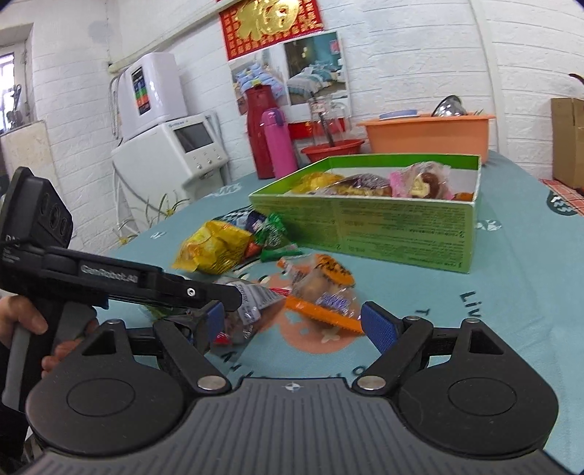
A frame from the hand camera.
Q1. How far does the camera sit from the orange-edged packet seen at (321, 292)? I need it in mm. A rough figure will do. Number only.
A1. 183

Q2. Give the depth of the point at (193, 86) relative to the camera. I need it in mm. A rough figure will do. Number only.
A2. 885

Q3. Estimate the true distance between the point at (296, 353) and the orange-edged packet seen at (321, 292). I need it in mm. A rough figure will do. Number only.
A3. 49

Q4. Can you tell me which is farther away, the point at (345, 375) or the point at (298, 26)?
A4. point at (298, 26)

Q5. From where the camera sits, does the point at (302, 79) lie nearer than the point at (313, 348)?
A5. no

